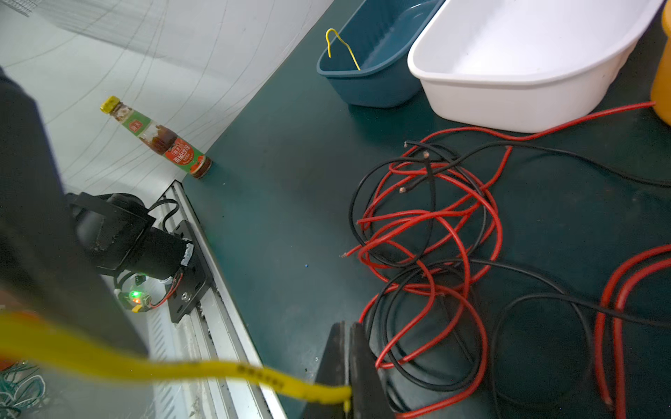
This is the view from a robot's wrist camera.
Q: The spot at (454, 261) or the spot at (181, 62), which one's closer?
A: the spot at (454, 261)
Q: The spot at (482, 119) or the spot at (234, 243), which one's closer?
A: the spot at (482, 119)
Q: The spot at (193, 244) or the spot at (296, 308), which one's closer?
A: the spot at (296, 308)
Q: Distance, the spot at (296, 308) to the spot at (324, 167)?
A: 17 cm
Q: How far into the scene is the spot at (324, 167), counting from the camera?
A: 33 cm
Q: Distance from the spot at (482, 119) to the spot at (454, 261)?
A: 13 cm
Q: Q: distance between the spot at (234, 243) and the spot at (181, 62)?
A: 47 cm
